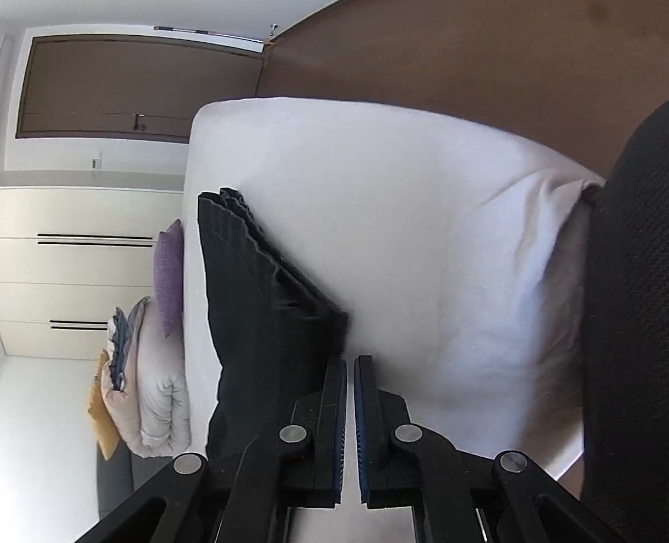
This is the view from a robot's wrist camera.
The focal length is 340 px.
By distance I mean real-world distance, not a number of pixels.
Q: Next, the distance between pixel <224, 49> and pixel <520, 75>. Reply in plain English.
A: Pixel <224, 49> and pixel <520, 75> sit about 2.95 m from each other.
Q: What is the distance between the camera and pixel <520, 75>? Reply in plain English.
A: The distance between the camera and pixel <520, 75> comes out to 0.68 m.
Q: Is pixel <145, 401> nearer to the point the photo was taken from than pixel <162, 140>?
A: yep
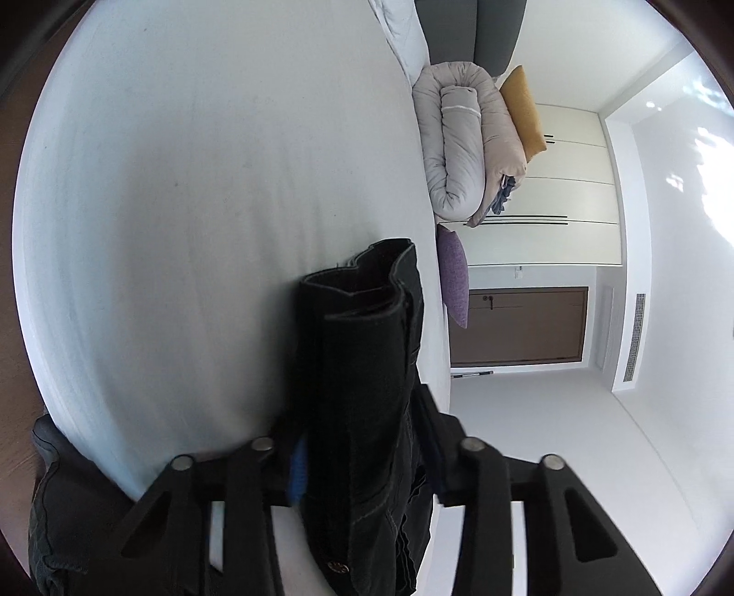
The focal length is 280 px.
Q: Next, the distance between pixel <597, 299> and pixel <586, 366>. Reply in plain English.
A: Pixel <597, 299> and pixel <586, 366> sit about 0.97 m from each other.
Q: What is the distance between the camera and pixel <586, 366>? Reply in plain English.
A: The distance between the camera and pixel <586, 366> comes out to 3.08 m.
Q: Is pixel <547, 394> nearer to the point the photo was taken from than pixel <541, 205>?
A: nope
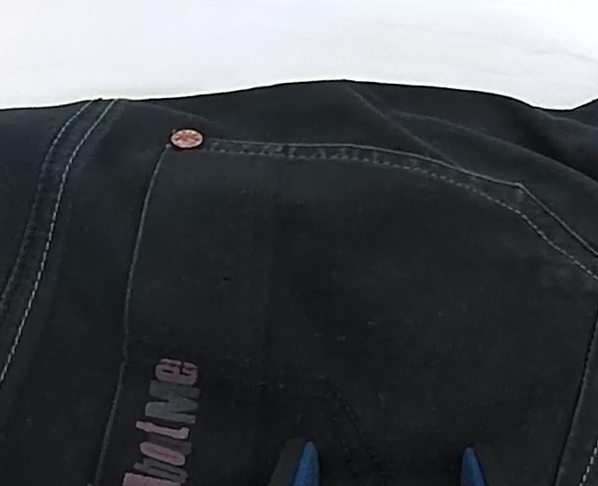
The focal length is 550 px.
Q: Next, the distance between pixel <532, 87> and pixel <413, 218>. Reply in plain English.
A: Pixel <532, 87> and pixel <413, 218> sit about 0.18 m from each other.
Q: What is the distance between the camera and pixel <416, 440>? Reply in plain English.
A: The distance between the camera and pixel <416, 440> comes out to 0.13 m.
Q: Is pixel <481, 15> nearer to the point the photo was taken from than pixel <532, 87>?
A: nope
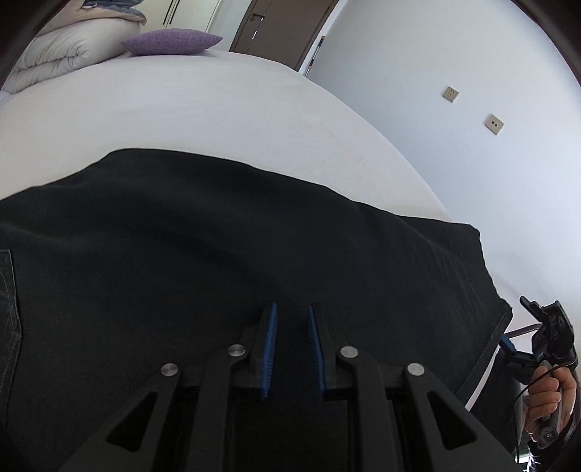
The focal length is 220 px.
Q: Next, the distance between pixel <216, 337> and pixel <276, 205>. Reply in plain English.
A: Pixel <216, 337> and pixel <276, 205> sit about 0.10 m from each other.
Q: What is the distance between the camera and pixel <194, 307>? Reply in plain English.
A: The distance between the camera and pixel <194, 307> comes out to 0.10 m.
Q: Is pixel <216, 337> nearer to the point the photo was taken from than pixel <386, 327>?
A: yep
